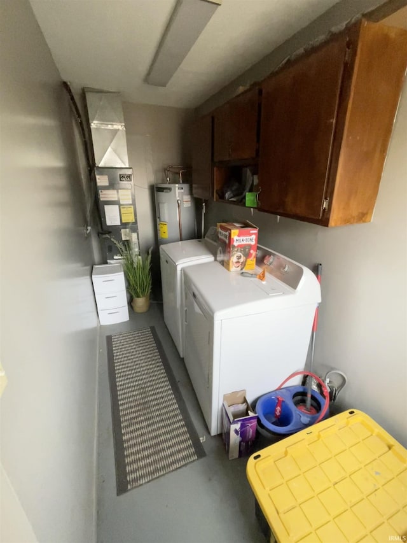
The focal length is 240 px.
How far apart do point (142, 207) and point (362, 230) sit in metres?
2.69

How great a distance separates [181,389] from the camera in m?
1.97

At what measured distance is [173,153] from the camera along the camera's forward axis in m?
3.22

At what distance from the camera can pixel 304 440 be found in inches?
45.8

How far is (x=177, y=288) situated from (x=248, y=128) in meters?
1.26

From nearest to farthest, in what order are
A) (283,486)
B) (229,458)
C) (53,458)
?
(53,458), (283,486), (229,458)

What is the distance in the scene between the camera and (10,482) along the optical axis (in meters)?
0.46

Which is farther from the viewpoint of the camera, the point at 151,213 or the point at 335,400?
the point at 151,213

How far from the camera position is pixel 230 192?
6.66 ft

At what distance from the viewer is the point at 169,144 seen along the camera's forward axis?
3.17 m

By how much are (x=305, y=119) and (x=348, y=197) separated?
422 millimetres

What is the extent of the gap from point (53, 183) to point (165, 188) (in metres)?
1.77

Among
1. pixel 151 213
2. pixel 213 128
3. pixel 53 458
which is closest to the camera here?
pixel 53 458

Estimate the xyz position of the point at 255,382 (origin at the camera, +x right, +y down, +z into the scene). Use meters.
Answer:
(0.33, 0.71, 1.54)

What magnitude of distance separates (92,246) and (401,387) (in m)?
3.23

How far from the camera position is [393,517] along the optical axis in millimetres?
895

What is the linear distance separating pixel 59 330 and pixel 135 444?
1026mm

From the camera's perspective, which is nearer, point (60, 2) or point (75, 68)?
point (60, 2)

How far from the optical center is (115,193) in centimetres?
282

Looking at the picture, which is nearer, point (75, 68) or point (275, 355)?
point (275, 355)

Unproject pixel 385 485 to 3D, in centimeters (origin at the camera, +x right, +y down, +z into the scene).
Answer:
(74, 87, 98)

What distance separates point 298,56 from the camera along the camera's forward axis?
1172 mm

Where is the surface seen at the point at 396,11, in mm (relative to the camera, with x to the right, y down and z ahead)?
(828, -1115, 1029)
